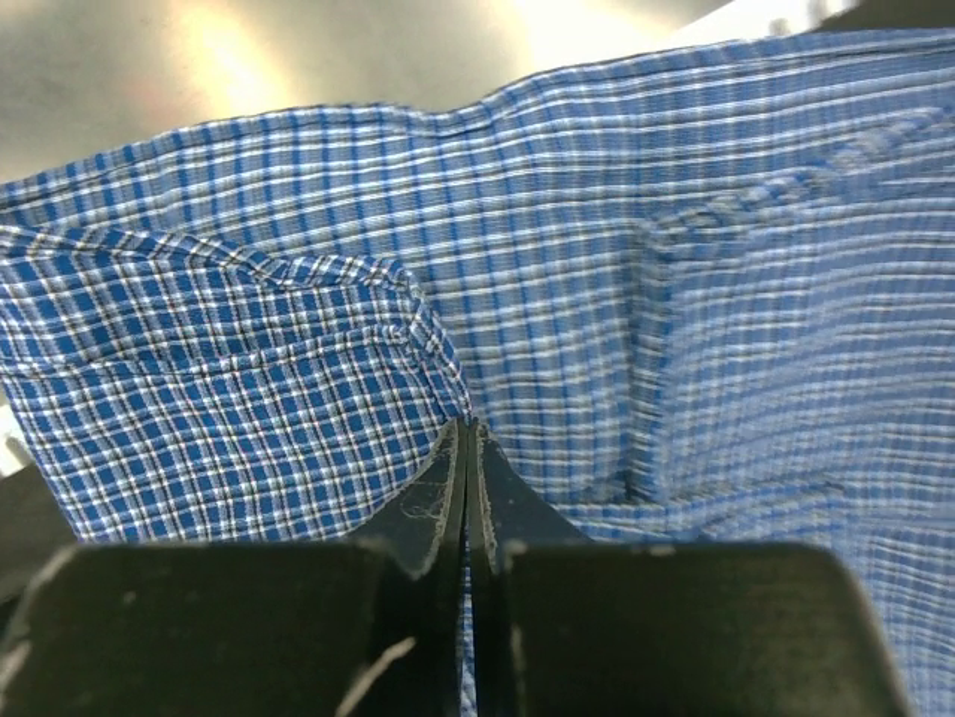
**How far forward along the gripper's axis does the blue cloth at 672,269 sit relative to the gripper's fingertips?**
1.3 inches

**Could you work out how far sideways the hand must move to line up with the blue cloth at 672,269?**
Right: 2.1 inches

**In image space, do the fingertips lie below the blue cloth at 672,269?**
Yes

